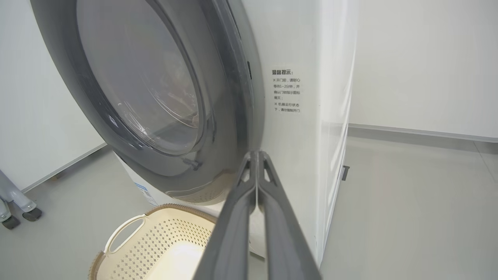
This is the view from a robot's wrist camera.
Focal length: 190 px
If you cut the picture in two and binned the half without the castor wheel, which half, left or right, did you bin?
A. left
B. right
B. right
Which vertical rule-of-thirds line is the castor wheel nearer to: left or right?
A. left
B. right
A. left
